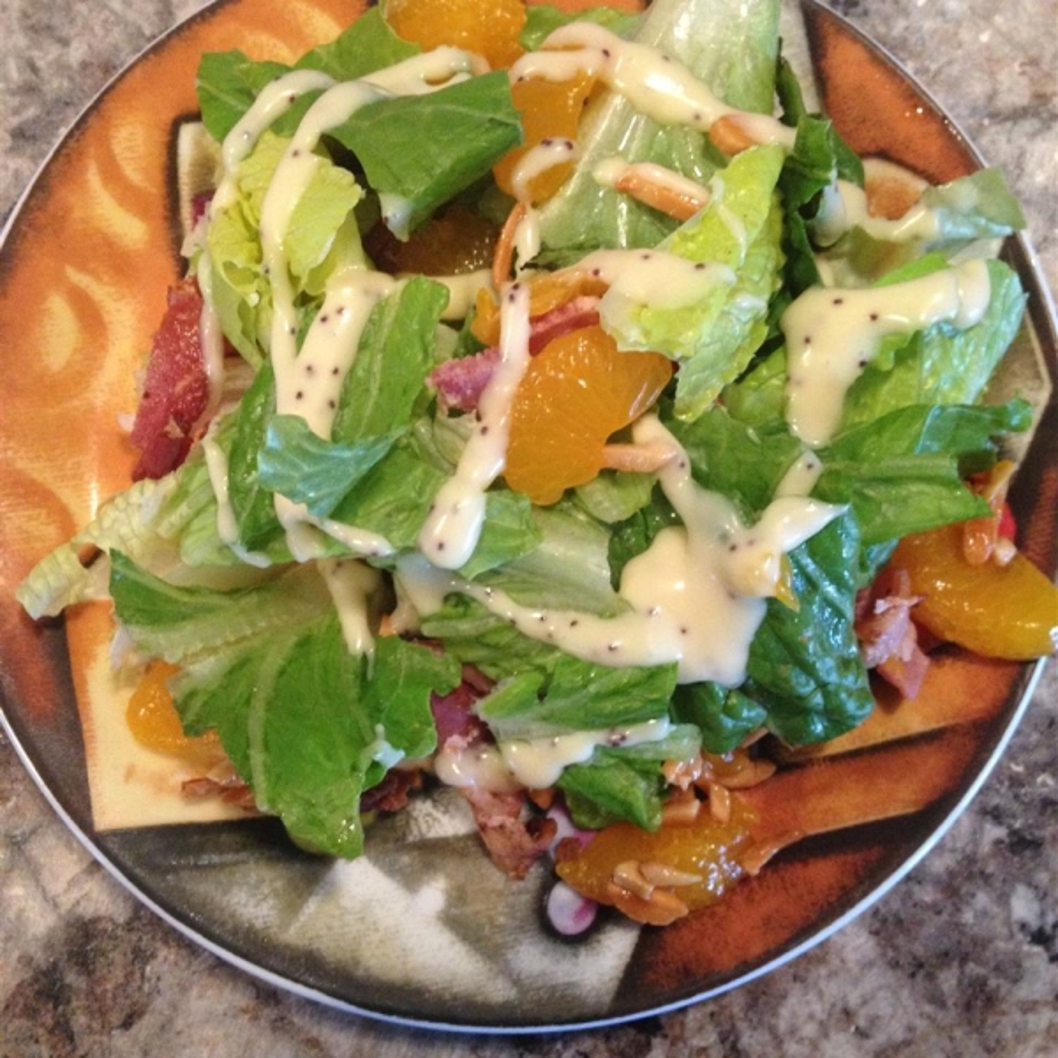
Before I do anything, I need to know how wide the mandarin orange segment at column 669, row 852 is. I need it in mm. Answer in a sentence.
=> The width across the mandarin orange segment at column 669, row 852 works out to 16 millimeters.
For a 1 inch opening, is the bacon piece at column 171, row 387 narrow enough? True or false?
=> true
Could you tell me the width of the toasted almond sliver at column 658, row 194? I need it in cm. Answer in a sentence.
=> The real-world width of the toasted almond sliver at column 658, row 194 is close to 0.5 centimeters.
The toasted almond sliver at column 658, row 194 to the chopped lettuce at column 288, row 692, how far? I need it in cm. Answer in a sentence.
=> A straight line from the toasted almond sliver at column 658, row 194 to the chopped lettuce at column 288, row 692 would be 11.2 centimeters long.
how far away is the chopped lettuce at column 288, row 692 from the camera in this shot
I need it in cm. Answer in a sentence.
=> Seen from the camera, the chopped lettuce at column 288, row 692 lies at a depth of 27.8 centimeters.
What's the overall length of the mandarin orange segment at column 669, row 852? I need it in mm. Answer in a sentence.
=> The real-world length of the mandarin orange segment at column 669, row 852 comes to approximately 36 millimeters.
